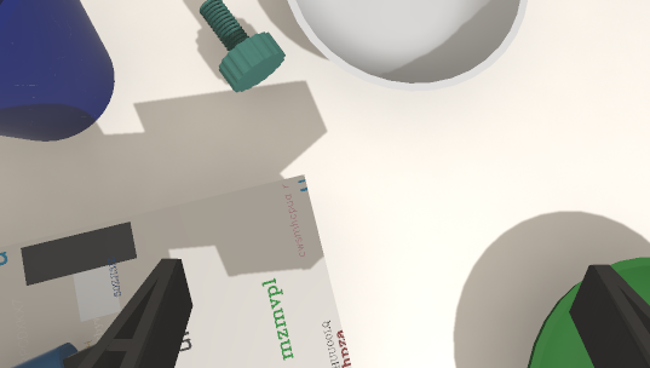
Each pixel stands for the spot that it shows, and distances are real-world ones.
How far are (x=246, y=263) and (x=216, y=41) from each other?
93 mm

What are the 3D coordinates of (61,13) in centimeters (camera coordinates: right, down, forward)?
(-6.8, -4.4, 12.2)

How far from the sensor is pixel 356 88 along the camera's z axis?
0.198 meters

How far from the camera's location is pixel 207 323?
0.496ft

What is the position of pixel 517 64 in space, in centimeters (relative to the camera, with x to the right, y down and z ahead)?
(8.3, -5.2, 20.7)

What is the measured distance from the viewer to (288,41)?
0.647ft

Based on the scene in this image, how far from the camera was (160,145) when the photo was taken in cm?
18.8

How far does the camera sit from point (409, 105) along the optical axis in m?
0.200

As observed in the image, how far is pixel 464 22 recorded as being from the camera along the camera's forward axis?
0.655 ft

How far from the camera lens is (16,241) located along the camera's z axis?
17.9 centimetres

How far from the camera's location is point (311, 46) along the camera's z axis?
0.650 feet
